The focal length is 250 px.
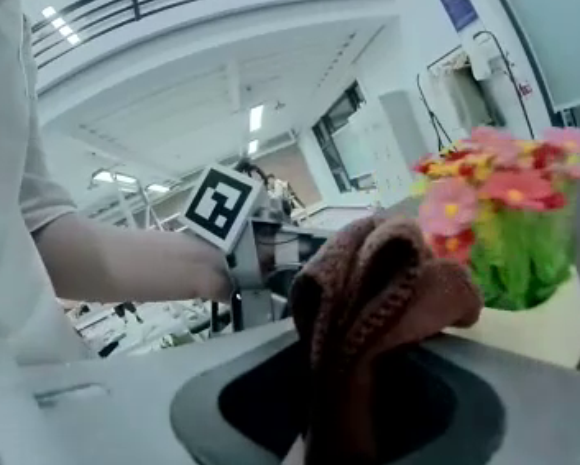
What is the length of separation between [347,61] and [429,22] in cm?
171.5

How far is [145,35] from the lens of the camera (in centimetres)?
166.3

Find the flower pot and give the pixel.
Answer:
[538, 324]

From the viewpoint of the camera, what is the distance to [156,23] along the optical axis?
5.452 ft

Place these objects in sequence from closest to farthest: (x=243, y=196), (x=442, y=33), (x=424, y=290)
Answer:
(x=424, y=290) → (x=243, y=196) → (x=442, y=33)

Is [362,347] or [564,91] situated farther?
[564,91]

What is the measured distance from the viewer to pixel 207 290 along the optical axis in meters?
0.239

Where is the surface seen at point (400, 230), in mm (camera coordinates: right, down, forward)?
(34, 0, 72)

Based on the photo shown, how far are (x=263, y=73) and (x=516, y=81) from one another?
3.104 metres

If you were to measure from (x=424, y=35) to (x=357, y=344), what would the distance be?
3.058 meters

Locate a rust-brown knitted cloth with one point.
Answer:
[365,313]

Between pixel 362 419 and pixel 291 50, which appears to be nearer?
pixel 362 419

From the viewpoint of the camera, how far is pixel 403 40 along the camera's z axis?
2146 mm

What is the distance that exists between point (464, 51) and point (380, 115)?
1343mm

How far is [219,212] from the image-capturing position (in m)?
0.226

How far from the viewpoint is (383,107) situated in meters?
2.598

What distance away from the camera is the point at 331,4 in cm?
189.7

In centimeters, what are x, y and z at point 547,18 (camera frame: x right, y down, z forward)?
(204.8, -173.1, 87.4)

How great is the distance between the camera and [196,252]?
9.32 inches
